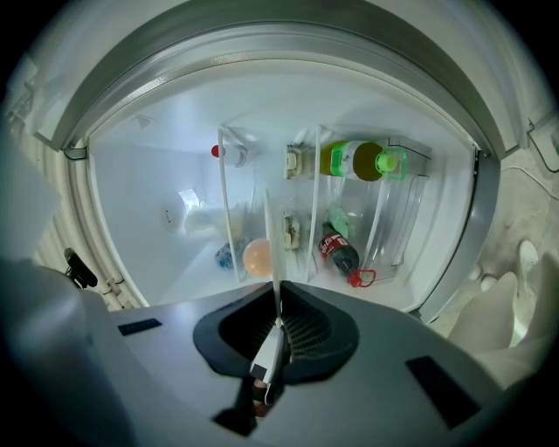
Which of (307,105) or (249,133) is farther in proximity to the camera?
(249,133)

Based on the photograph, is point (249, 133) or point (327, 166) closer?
point (249, 133)

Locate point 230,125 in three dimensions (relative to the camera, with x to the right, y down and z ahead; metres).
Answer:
(-0.099, -0.192, 0.223)

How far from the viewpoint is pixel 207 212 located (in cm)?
39.5

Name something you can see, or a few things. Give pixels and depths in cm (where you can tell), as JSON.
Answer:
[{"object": "egg", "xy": [259, 257], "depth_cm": 13.0}, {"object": "plate", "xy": [267, 228]}]

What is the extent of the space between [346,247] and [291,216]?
199 millimetres

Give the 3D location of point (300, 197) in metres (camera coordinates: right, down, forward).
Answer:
(0.090, -0.099, 0.551)

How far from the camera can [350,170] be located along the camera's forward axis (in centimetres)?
25.2

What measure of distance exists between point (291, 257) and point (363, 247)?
12.57 inches

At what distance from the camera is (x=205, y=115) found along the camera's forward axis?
0.549 ft

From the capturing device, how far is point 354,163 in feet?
0.789

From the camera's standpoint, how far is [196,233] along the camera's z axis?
15.39 inches

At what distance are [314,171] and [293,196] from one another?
0.178 metres

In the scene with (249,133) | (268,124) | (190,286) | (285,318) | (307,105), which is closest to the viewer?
(285,318)

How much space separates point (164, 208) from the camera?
12.03 inches

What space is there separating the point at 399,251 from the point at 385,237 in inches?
3.05

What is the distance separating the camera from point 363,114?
6.33 inches

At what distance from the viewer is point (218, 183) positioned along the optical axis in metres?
0.537
